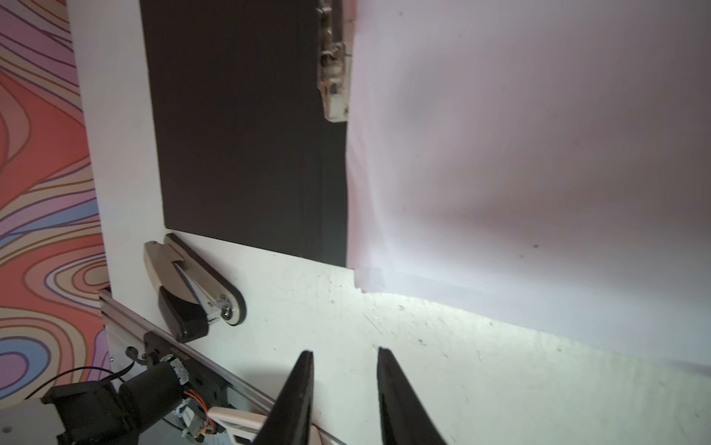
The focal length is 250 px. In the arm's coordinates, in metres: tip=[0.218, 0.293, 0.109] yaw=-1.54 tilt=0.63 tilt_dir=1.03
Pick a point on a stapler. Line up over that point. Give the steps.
Stapler: pixel (198, 299)
Spot straight below the gripper: (411, 280)
Gap right in the picture ≈ -0.221 m
Gap up in the picture ≈ -0.052 m
Picture right, in the arm's axes = (cos(yaw), sin(yaw)) = (cos(-1.54), sin(-1.54)) = (0.031, -1.000)
Picture up, in the arm's axes = (-sin(yaw), cos(yaw)) = (1.000, 0.031)
Move = gap right × picture right + gap up × picture up = -0.221 × (0.031, -1.000) + (-0.052) × (1.000, 0.031) = (-0.059, 0.219) m
Goal = tip + move = (0.218, 0.293) + (-0.059, 0.219) = (0.159, 0.512) m
Length of the move = √((-0.059)² + 0.219²) = 0.227 m
Lined up already (within 0.02 m)? 0.227 ≥ 0.02, so no
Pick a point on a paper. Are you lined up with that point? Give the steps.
Paper: pixel (529, 128)
Spot straight below the gripper: (411, 280)
Gap right in the picture ≈ 0.059 m
Gap up in the picture ≈ 0.090 m
Picture right, in the arm's axes = (cos(yaw), sin(yaw)) = (cos(-1.54), sin(-1.54)) = (0.031, -1.000)
Picture up, in the arm's axes = (-sin(yaw), cos(yaw)) = (1.000, 0.031)
Move = gap right × picture right + gap up × picture up = 0.059 × (0.031, -1.000) + 0.090 × (1.000, 0.031) = (0.092, -0.056) m
Goal = tip + move = (0.218, 0.293) + (0.092, -0.056) = (0.310, 0.237) m
Length of the move = √(0.092² + (-0.056)²) = 0.108 m
Lined up (within 0.02 m)? 0.108 ≥ 0.02, so no
